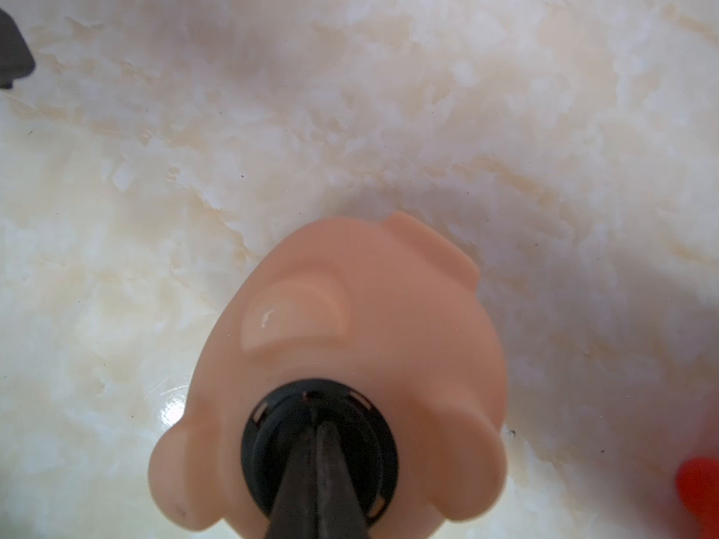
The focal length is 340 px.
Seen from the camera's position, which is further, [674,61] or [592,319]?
[674,61]

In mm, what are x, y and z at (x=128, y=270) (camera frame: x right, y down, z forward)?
(-135, 1, 181)

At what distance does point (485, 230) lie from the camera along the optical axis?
8.05 inches

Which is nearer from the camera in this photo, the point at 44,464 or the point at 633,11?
the point at 44,464

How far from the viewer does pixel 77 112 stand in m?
0.187

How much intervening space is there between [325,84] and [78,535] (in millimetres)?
272

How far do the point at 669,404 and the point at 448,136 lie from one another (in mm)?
177

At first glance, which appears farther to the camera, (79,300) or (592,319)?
(592,319)

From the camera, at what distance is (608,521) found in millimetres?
195

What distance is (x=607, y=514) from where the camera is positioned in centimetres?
19.5

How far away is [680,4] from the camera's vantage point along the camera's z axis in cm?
23.2

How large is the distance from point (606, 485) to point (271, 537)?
20.4 cm

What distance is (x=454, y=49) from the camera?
8.46 inches

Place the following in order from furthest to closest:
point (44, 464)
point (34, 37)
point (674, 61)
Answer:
point (674, 61), point (34, 37), point (44, 464)

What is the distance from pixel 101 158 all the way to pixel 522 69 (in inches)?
10.33

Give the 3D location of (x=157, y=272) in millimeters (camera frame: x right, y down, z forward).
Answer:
(-118, 2, 183)

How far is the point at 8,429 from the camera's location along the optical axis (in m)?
0.167

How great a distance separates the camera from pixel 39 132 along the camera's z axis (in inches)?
7.22

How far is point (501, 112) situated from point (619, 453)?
7.25 inches

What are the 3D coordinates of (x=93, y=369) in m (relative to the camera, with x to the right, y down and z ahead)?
(-0.150, 0.052, 0.174)

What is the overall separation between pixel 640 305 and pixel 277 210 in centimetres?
20.8

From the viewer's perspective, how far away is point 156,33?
19.7cm

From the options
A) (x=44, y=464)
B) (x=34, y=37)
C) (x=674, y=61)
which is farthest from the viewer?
(x=674, y=61)
